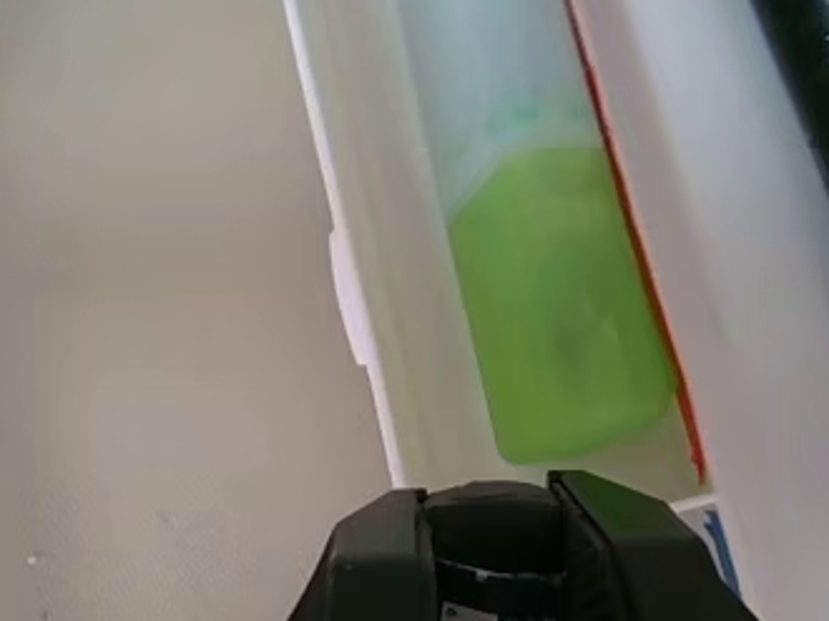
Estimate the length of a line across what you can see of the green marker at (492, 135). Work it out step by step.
Physical size ≈ 2.5 cm
Opposite edges: (431, 151), (595, 111)
Apparent size = √((595 − 431)² + (151 − 111)²) = 169 px
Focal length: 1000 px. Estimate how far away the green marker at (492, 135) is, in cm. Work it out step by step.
Distance = focal length × physical size ÷ apparent size = 1000 × 2.5 ÷ 169 = 14.8 cm
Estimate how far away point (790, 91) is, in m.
0.139
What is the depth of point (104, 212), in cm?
16.7
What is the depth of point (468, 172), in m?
0.149
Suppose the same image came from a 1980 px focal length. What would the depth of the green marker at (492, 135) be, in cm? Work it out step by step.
Distance = focal length × physical size ÷ apparent size = 1980 × 2.5 ÷ 169 = 29.3 cm
